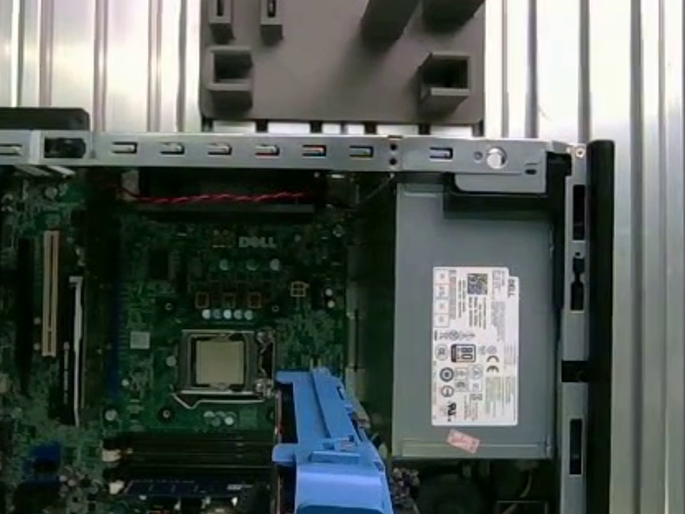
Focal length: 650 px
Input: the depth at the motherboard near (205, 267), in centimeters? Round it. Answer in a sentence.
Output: The motherboard near (205, 267) lies at roughly 45cm from the camera.
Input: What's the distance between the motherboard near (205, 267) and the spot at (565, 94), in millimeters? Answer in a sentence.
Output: In the real scene, the motherboard near (205, 267) and the spot at (565, 94) are separated by 293mm, point to point.
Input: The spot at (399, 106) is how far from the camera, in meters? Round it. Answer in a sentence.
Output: The depth of the spot at (399, 106) is 0.48m.
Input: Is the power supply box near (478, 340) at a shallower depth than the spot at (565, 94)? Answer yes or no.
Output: yes
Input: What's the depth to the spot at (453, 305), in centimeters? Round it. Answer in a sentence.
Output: Measured from the camera, the spot at (453, 305) is 32cm away.
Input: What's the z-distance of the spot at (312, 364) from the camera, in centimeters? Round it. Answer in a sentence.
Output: The camera sees the spot at (312, 364) at a depth of 45cm.
